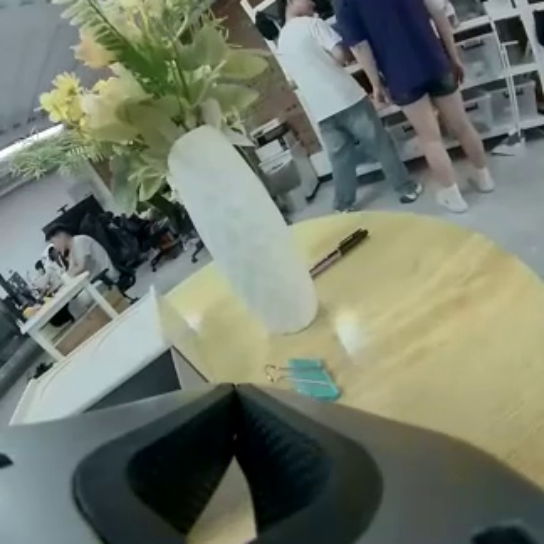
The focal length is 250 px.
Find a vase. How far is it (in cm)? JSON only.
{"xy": [242, 240], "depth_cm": 19.8}
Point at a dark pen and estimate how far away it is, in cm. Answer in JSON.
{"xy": [340, 251], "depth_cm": 30.5}
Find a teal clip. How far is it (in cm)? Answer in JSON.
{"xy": [313, 376], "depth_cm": 18.7}
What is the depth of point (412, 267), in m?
0.225
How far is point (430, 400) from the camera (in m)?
0.127
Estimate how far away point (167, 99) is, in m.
0.157
